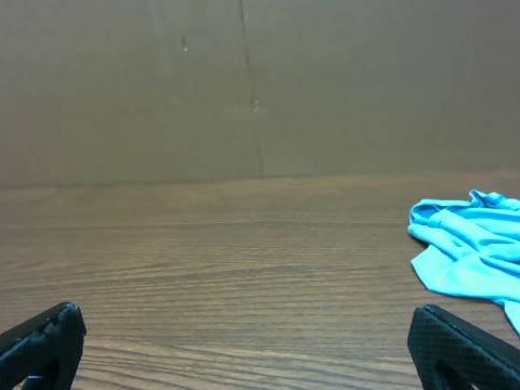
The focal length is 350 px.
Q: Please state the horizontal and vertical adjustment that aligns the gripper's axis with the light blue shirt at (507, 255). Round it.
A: Right by 10 inches and down by 5 inches
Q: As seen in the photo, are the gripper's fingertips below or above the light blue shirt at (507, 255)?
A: Below
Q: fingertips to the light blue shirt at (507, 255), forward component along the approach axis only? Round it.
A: About 9 inches
